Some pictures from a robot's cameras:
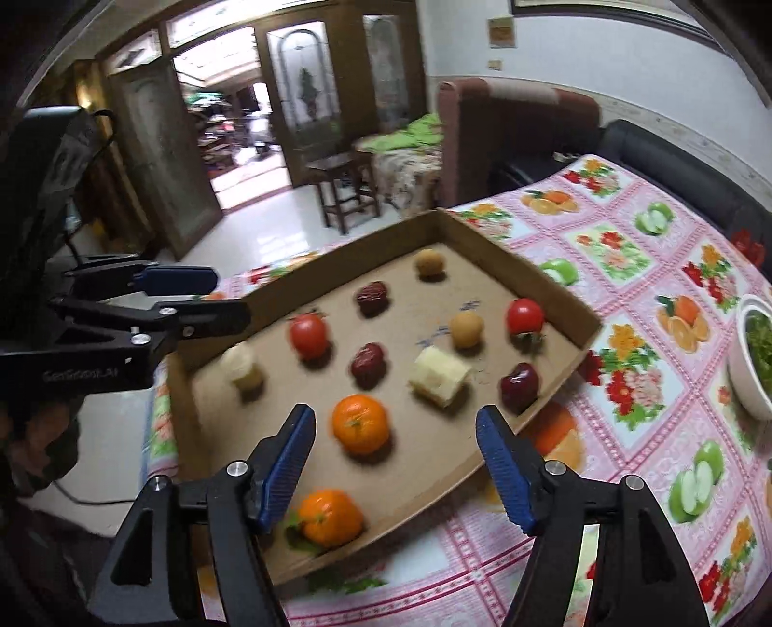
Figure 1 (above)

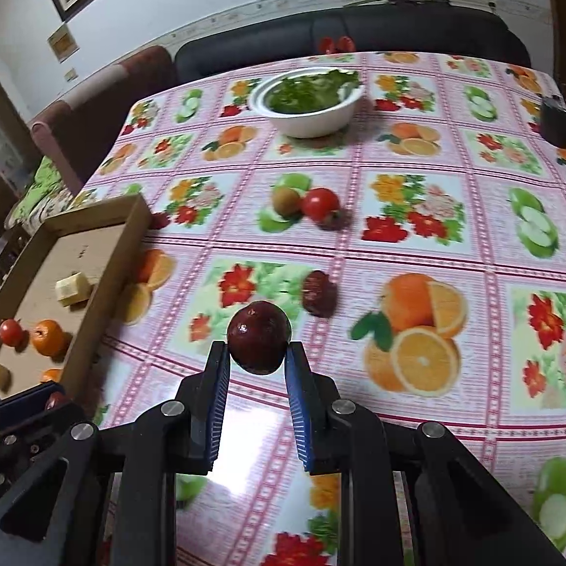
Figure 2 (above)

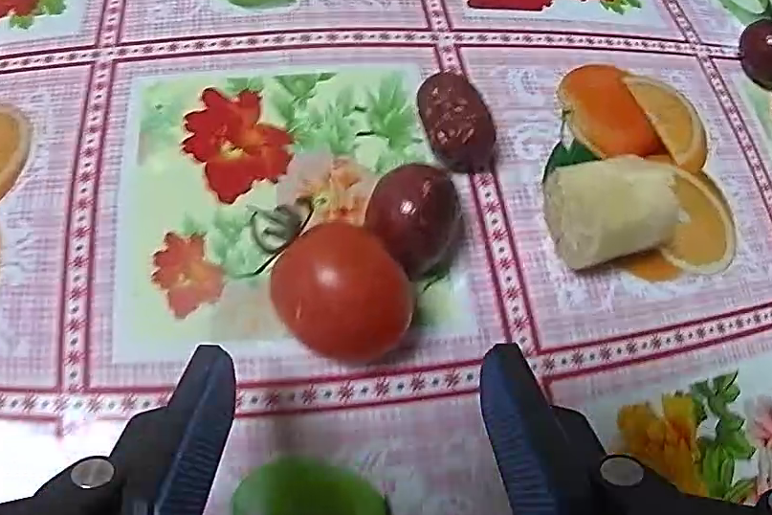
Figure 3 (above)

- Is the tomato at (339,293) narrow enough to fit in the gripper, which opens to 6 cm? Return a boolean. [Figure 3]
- true
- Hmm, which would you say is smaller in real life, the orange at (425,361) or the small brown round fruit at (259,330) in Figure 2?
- the small brown round fruit
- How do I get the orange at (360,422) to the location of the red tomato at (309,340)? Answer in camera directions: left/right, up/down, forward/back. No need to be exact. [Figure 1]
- left 4 cm / up 4 cm / forward 5 cm
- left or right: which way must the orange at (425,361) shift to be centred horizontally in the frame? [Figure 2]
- left
